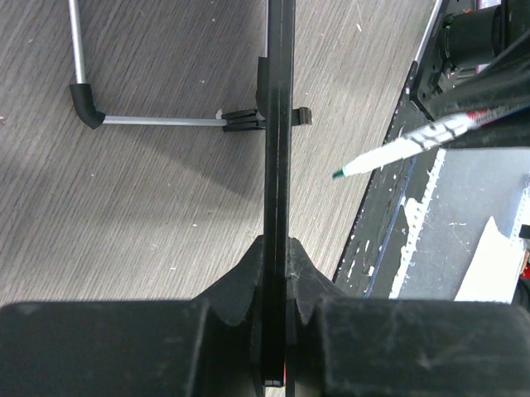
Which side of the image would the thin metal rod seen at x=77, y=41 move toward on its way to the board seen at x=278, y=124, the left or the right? right
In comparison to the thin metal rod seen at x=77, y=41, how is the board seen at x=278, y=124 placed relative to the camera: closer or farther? closer
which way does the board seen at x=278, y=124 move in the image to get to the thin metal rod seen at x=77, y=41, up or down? up
